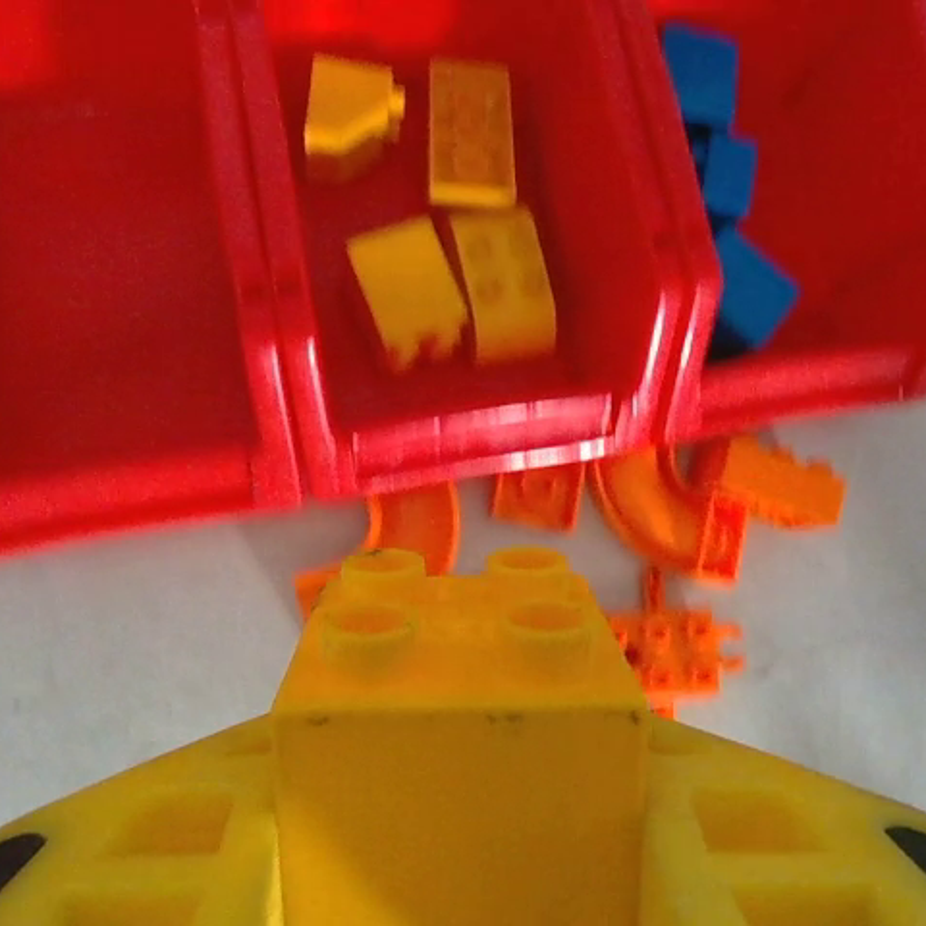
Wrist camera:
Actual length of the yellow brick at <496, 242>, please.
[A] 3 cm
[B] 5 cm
B
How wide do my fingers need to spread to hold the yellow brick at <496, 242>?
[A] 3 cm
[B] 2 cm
A
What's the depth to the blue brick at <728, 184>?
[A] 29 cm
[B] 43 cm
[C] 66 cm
A
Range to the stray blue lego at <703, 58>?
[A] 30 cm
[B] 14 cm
A
